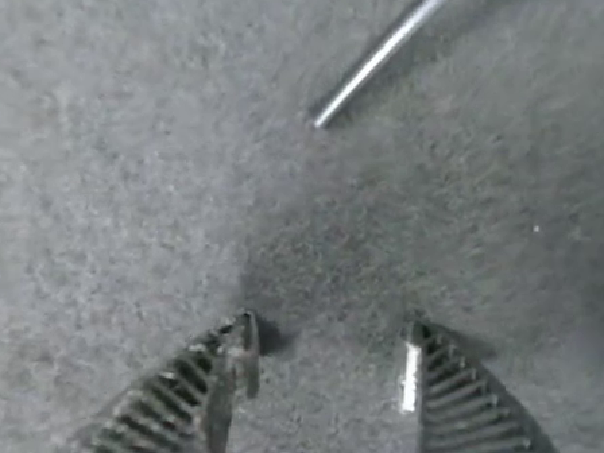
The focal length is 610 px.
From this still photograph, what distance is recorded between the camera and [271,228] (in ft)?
0.371

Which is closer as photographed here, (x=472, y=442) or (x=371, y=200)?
(x=472, y=442)

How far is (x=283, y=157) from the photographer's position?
0.108 metres

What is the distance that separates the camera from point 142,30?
0.329 ft

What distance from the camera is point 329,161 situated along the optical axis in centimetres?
10.8

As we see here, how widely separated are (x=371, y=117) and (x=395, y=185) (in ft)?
0.043

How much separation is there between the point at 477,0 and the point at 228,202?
5.3cm

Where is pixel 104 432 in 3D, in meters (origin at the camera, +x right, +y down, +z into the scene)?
(-0.030, 0.031, 0.092)

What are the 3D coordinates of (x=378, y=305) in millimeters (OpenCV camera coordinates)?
(15, 15, 119)

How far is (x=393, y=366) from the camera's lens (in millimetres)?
124

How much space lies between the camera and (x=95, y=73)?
0.103 m

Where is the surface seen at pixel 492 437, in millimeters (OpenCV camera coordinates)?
(29, 32, 91)

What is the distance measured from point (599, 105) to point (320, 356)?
0.224 feet

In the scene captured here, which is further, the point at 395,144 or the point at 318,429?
the point at 318,429

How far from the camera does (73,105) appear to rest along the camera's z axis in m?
0.105

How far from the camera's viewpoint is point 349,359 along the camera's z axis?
0.124m

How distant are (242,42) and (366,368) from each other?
2.66 inches

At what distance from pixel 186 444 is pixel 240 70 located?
2.37 inches

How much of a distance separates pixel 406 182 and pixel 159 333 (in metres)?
0.057

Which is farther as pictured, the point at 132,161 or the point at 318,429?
the point at 318,429

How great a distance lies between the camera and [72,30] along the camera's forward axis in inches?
3.95
